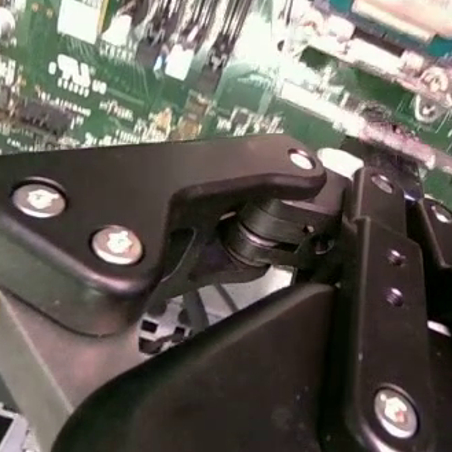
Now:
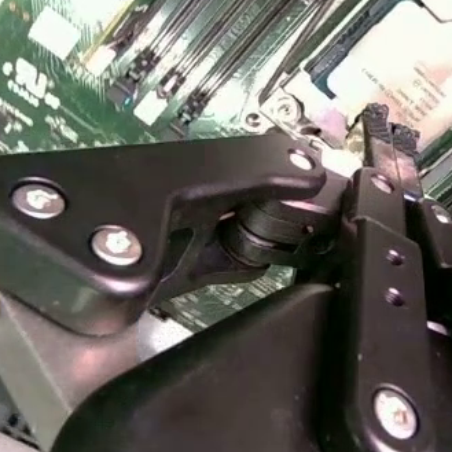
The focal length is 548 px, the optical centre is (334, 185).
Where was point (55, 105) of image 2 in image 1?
[103, 89]
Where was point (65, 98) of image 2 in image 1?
[109, 80]
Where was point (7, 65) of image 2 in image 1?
[51, 64]
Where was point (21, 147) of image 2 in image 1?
[89, 138]
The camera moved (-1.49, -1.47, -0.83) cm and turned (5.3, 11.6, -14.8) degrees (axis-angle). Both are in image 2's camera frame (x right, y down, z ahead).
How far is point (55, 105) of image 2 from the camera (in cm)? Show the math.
Match in image 1: (103, 89)
Lens distortion: small
Without the rotation = (103, 89) rotated by (-5.3, -11.6, 14.8) degrees = (-5, 57)
Parallax in x = -5 - 55 = -60 px
Pixels from centre = -5 - 334 = -339 px
Depth = (focal length * move right - pixels from centre * move ahead) / parallax = (548 * (-1.49) - (-339) * (-0.83)) / (-60) = (-816.52 - 281.37) / (-60) = -1097.89 / (-60) = 18.3 cm
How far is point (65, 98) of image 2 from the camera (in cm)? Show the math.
Match in image 1: (109, 80)
Lens distortion: small
Without the rotation = (109, 80) rotated by (-5.3, -11.6, 14.8) degrees = (5, 50)
Parallax in x = 5 - 65 = -60 px
Pixels from centre = 5 - 334 = -329 px
Depth = (focal length * move right - pixels from centre * move ahead) / parallax = (548 * (-1.49) - (-329) * (-0.83)) / (-60) = (-816.52 - 273.07) / (-60) = -1089.59 / (-60) = 18.2 cm
